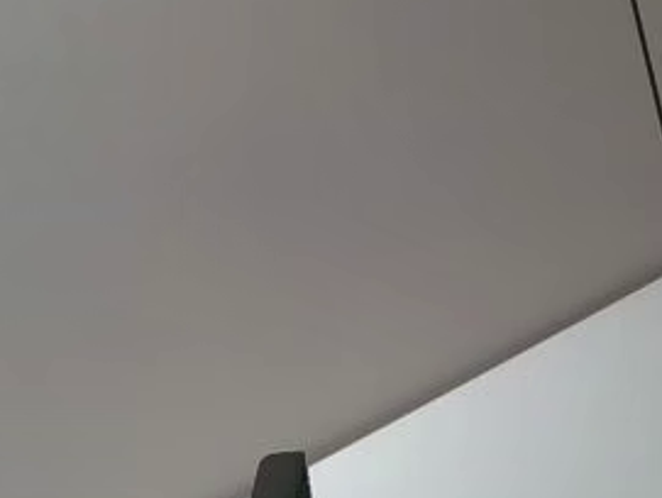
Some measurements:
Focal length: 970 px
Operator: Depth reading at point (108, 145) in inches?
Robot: 19.2
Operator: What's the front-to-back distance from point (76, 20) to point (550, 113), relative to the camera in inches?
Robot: 4.1
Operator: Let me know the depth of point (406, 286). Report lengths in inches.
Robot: 22.3
